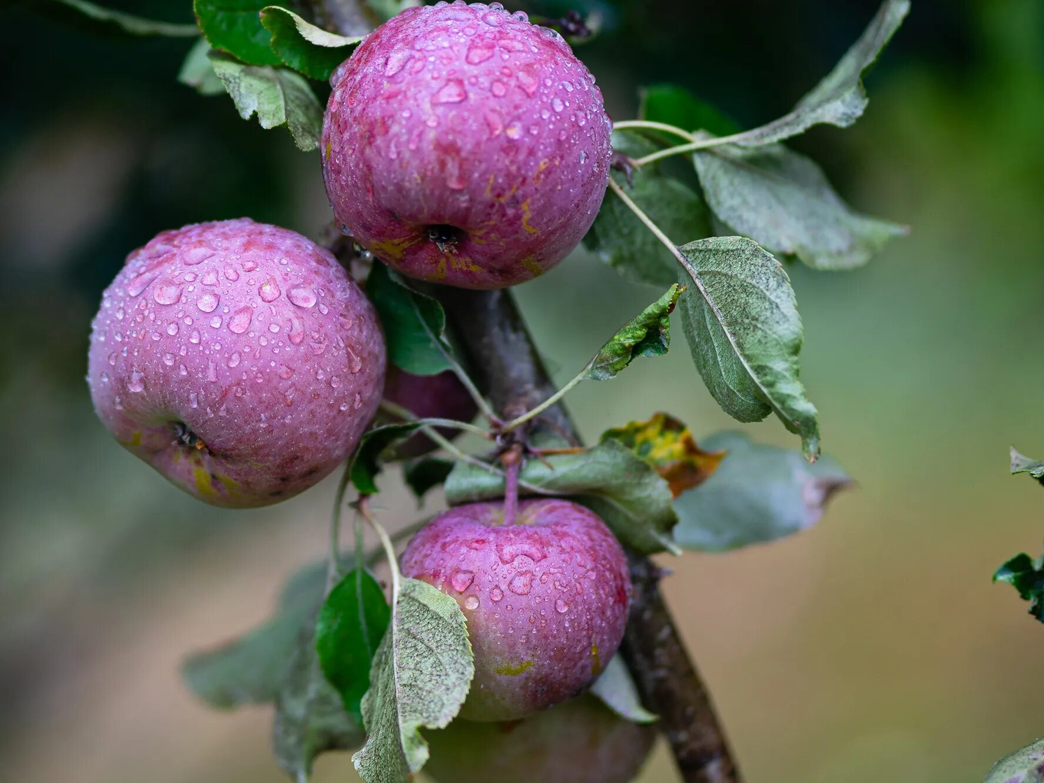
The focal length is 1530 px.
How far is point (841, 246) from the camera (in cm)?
40.5
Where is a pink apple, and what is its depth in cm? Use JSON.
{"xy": [237, 360], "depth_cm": 34.8}
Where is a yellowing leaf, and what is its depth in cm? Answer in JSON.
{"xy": [668, 451], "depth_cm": 40.0}
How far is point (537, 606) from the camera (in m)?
0.351
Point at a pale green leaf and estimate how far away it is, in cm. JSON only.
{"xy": [413, 688], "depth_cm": 34.2}
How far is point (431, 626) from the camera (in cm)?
34.8
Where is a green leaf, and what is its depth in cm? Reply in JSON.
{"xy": [58, 4], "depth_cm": 41.3}
